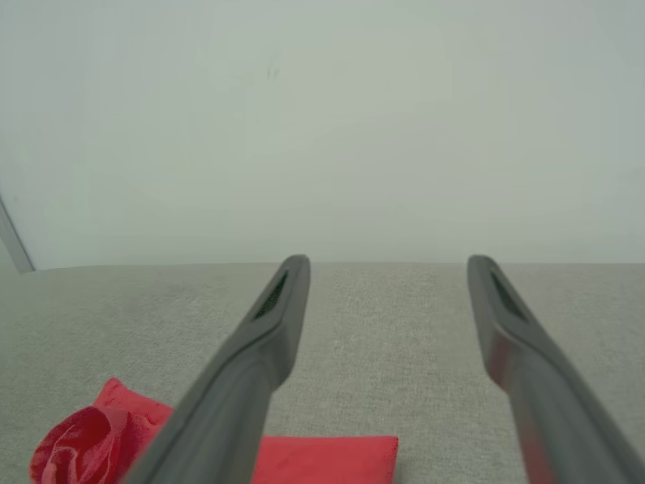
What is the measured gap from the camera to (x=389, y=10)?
0.554m

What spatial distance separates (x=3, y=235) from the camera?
0.951 metres

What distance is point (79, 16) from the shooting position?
2.339 feet

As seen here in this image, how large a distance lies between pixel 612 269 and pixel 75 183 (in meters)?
0.944

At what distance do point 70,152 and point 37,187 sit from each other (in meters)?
0.136

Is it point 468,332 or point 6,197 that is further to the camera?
point 6,197

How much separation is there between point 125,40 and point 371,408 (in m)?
0.714

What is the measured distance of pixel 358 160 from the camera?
651 mm

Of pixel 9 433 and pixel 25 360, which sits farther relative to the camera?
pixel 25 360

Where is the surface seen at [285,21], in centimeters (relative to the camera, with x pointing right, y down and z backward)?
(-5.4, -33.0, -60.7)

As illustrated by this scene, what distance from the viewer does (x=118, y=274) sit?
0.615 m

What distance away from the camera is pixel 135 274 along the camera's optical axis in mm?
611

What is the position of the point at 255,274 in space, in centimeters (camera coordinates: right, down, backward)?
(-8.6, 4.2, -53.8)

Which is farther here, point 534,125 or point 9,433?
point 534,125

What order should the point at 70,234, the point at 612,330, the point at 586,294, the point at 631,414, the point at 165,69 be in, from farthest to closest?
the point at 70,234 > the point at 165,69 > the point at 586,294 > the point at 612,330 > the point at 631,414

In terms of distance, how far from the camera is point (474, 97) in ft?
1.834

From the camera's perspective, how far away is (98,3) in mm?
693

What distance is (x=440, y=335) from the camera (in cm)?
34.4

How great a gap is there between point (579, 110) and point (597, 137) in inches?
1.89

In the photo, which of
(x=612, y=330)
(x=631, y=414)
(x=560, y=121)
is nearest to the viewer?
(x=631, y=414)

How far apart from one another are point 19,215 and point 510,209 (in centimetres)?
100.9

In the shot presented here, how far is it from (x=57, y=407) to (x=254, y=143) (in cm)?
47.4

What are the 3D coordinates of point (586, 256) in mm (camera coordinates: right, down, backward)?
(426, 22, -590)
